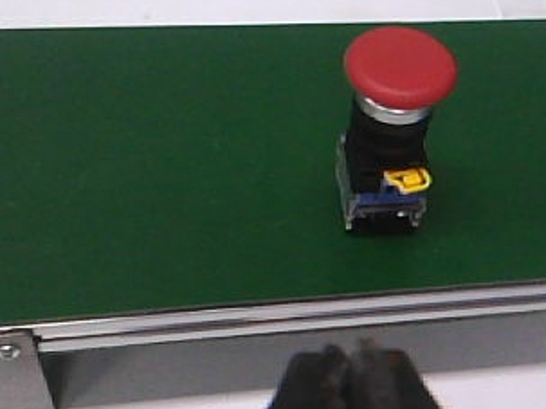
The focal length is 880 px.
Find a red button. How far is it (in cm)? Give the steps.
Location: (400, 67)
Edges: (345, 67), (456, 67)
Apparent span = 456 - 345 = 111 px
Physical span ≈ 3.8 cm
Distance = focal length × physical span / apparent span = 880 × 3.8 / 111 = 30.1 cm
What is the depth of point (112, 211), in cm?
33.9
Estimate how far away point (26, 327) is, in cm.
30.6
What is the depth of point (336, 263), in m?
0.335
